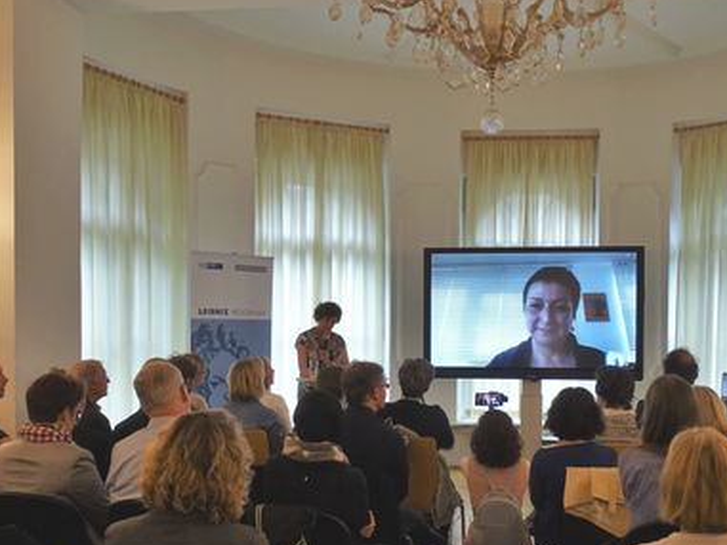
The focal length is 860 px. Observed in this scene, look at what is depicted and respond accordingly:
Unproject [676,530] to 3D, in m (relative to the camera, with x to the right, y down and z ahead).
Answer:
(0.89, 0.74, 2.33)

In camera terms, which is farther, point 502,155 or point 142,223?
point 502,155

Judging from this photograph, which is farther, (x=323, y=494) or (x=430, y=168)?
(x=430, y=168)

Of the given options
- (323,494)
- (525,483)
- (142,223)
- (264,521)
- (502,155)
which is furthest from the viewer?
(502,155)

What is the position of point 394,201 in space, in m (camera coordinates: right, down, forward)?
(0.32, -0.70, 8.63)

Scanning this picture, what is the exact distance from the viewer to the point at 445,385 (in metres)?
8.48

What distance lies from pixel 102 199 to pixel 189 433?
5.12m

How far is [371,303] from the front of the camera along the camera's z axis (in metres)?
8.46

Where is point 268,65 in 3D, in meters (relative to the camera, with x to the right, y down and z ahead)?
(-0.87, -1.90, 8.24)

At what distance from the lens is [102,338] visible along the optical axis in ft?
22.4

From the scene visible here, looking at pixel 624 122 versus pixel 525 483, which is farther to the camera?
pixel 624 122

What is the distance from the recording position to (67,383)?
3156mm

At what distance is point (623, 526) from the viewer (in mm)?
3158

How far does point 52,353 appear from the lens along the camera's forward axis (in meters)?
5.63

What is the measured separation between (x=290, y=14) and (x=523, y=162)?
2701mm

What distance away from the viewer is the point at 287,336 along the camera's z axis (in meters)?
8.19

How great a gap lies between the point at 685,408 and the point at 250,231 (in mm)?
5510

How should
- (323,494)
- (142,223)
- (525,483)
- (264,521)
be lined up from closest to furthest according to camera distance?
(264,521), (323,494), (525,483), (142,223)

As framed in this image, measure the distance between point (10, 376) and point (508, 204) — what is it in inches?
198

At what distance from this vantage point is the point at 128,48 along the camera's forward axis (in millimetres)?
7240

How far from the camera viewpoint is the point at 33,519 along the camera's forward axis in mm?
2607

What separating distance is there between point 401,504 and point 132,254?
3.97m

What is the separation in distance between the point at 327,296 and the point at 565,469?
4.96m
